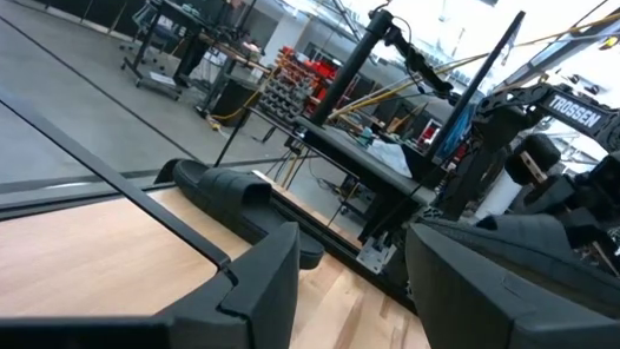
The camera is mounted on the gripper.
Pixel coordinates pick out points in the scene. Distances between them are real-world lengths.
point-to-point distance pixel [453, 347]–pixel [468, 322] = 0.01 meters.
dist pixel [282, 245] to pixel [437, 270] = 0.03 meters.
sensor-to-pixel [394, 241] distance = 0.80 meters.
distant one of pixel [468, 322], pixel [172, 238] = Pixel [172, 238].
